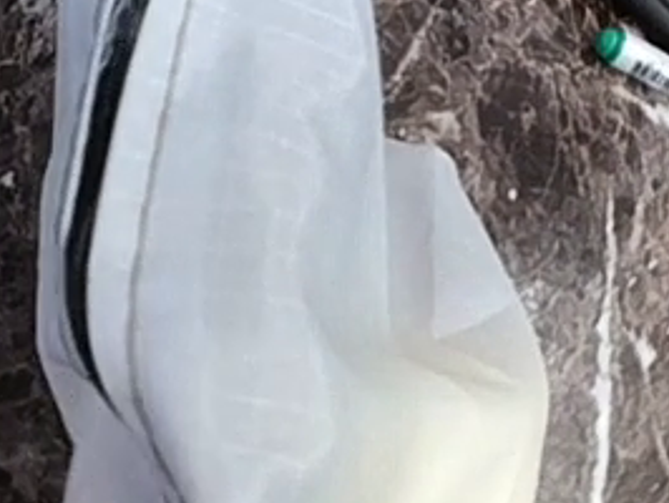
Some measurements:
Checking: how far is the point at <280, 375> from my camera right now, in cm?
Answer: 9.2 cm
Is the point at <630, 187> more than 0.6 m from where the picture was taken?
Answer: nope
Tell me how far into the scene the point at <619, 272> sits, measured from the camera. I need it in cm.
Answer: 24.4 cm
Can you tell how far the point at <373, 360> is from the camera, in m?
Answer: 0.104 m
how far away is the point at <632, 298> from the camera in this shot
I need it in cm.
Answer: 24.3 cm
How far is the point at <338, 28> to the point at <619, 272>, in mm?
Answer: 158 mm
